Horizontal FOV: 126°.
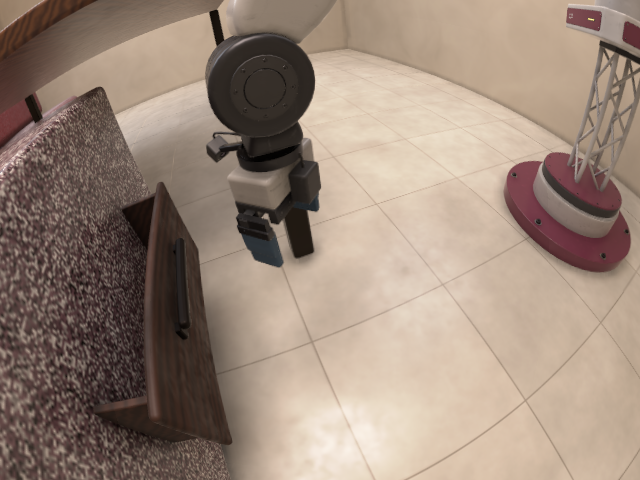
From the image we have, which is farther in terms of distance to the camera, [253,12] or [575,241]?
[575,241]

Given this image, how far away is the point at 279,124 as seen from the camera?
0.23 meters

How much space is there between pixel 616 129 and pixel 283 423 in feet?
5.90

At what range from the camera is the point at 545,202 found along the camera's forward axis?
2.445 ft

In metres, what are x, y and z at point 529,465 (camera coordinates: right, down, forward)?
(0.409, 0.440, 0.341)

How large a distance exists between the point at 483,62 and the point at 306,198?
1.99 metres

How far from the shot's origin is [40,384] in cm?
14.0

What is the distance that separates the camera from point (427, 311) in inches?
24.88

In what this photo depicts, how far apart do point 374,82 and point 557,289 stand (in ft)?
6.01

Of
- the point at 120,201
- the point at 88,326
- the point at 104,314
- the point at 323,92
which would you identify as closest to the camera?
the point at 88,326

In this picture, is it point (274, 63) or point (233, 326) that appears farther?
point (233, 326)

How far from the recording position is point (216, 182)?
111.7cm

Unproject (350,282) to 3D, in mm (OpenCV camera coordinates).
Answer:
(76, 105, 716)

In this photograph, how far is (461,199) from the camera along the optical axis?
893 millimetres

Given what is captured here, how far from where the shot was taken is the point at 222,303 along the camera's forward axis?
2.320ft

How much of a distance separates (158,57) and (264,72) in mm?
3351

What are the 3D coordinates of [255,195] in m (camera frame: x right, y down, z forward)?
(-0.063, -0.043, 0.278)

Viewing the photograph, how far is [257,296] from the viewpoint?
71.4 centimetres

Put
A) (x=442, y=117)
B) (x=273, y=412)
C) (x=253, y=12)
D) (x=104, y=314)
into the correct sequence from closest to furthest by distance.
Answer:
(x=253, y=12) → (x=104, y=314) → (x=273, y=412) → (x=442, y=117)

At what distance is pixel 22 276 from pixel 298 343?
53.9cm

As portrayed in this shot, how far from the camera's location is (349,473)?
1.343 ft

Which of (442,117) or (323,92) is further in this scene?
(323,92)

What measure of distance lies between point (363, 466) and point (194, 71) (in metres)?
3.55
